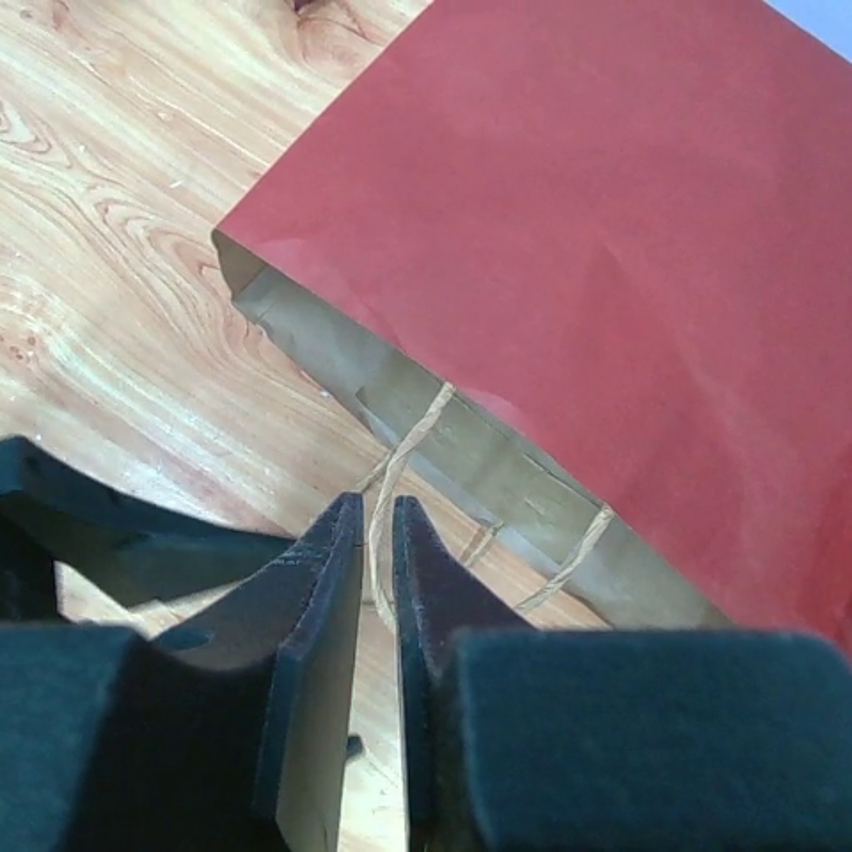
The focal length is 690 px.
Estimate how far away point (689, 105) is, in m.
0.303
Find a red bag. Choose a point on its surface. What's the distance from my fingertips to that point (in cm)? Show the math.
Where the fingertips would meet: at (377, 512), depth ≈ 14.9 cm
Red bag: at (641, 267), depth ≈ 28.5 cm
Forward = object depth - fingertip depth = 28.5 - 14.9 = 13.6 cm
Right of the fingertips ≈ 10.4 cm
Down from the fingertips ≈ -8.3 cm
Total distance = √(forward² + right² + down²) = √(13.6² + 10.4² + (-8.3)²) = 19.0 cm
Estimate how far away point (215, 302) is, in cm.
41.9
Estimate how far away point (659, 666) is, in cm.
3.2
